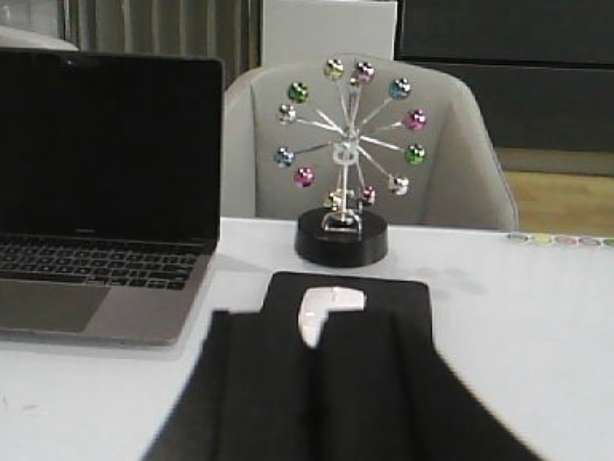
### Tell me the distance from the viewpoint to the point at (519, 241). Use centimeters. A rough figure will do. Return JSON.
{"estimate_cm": 93}

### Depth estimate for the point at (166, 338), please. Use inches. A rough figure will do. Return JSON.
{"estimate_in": 27}

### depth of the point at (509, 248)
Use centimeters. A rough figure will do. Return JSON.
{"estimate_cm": 92}

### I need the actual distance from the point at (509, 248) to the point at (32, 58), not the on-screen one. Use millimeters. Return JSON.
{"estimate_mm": 578}

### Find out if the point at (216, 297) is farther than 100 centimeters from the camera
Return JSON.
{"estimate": false}

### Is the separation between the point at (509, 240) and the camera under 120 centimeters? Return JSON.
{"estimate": true}

